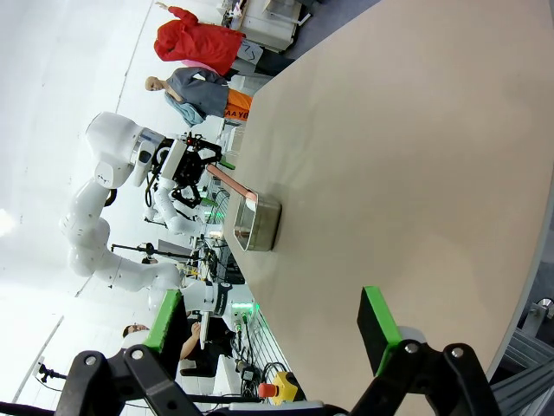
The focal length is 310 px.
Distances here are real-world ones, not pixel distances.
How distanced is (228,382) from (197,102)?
8.555ft

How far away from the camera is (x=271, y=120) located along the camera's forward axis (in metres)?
0.876

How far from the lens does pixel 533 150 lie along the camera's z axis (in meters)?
0.169

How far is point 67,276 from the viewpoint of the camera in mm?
4046

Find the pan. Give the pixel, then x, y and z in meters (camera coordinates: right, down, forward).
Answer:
(256, 222), at (-0.042, 0.015, 0.622)

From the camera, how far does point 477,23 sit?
22.0 cm

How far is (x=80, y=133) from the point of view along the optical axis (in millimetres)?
3729

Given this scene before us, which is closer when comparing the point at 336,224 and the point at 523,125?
the point at 523,125

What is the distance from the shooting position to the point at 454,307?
0.219 meters

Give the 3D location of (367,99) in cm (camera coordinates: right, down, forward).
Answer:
(12.3, -15.8, 40.1)

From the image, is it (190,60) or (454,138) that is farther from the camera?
(190,60)

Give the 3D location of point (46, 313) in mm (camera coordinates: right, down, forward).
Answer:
(-3121, 1329, 3266)

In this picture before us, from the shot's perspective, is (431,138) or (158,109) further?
(158,109)

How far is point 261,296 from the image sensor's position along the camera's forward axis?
0.670 m

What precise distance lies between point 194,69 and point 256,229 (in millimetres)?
2720

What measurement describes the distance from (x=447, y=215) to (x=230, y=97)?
3.161 metres

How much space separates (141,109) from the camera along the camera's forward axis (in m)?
3.963

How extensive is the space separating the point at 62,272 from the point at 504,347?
5246 millimetres

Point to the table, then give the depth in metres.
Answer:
(406, 172), 0.308 metres
